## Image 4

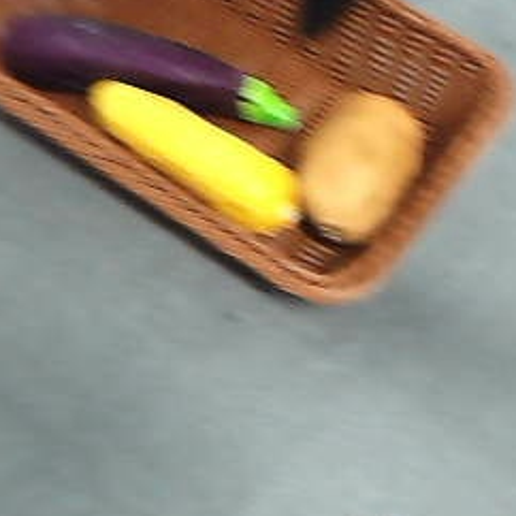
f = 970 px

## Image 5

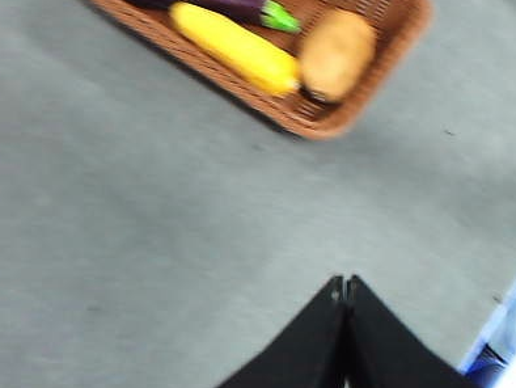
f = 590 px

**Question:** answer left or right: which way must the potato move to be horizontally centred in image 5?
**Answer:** Left

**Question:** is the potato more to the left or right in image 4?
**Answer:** Right

